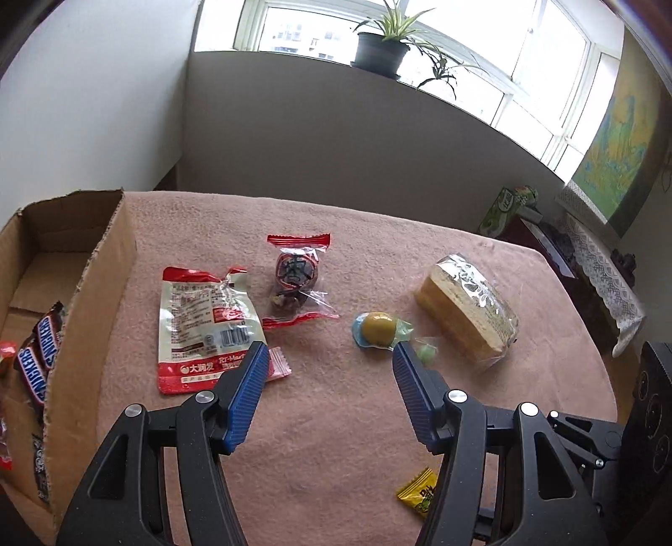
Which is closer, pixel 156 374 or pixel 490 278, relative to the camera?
pixel 156 374

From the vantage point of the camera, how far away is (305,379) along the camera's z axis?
163 millimetres

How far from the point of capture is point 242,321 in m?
0.170

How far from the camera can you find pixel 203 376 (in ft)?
0.464

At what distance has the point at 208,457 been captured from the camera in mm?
49

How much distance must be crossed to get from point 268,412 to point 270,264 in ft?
0.419

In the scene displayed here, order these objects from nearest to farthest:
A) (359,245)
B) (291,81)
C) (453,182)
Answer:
(359,245) < (291,81) < (453,182)

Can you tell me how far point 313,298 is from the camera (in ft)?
0.659

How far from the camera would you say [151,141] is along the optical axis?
1.321 feet

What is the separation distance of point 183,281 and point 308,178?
62.8 cm

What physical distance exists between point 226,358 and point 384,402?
111 millimetres

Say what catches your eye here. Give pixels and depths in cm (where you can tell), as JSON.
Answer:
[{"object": "small pink packet", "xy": [278, 362], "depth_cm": 16.4}, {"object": "wrapped cake slice", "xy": [470, 308], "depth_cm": 19.9}, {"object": "red-ended wrapped sweet", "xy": [295, 279], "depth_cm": 18.8}, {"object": "cardboard box", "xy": [88, 319]}, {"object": "pink cloth", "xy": [336, 420], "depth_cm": 14.7}, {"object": "blue-green wrapper", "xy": [377, 330], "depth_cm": 19.1}]

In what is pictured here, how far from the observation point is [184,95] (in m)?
0.470

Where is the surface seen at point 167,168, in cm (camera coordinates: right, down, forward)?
(-42.5, -28.7, 53.0)

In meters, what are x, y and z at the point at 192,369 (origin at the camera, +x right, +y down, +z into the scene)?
(-0.089, 0.058, 0.142)

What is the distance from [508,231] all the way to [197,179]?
1094mm

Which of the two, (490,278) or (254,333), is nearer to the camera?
(254,333)

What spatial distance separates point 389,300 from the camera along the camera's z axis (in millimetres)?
233
